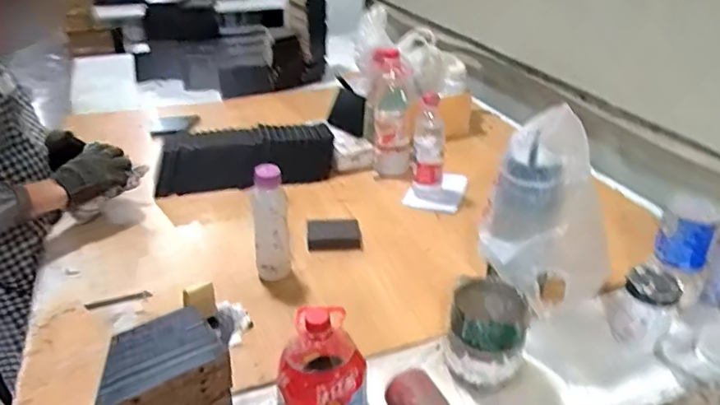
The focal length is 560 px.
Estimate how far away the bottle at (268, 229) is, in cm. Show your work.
Endpoints: (266, 162), (274, 281)
Real size ~ 19.5 cm
Size in the image = sqrt((274 - 266)**2 + (281 - 162)**2) = 119 px
Depth = focal length * real size / size in the image = 560 * 19.5 / 119 = 91.8 cm
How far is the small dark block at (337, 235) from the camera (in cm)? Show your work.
Endpoints: (306, 235), (361, 234)
Real size ~ 10.4 cm
Size in the image = sqrt((361 - 306)**2 + (235 - 234)**2) = 55 px
Depth = focal length * real size / size in the image = 560 * 10.4 / 55 = 105.9 cm
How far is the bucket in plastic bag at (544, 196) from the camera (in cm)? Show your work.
Endpoints: (536, 114), (575, 302)
Real size ~ 27.7 cm
Size in the image = sqrt((575 - 536)**2 + (302 - 114)**2) = 192 px
Depth = focal length * real size / size in the image = 560 * 27.7 / 192 = 80.8 cm
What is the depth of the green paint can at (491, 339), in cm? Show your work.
Endpoints: (488, 276), (488, 389)
Real size ~ 15.2 cm
Size in the image = 389 - 276 = 113 px
Depth = focal length * real size / size in the image = 560 * 15.2 / 113 = 75.3 cm
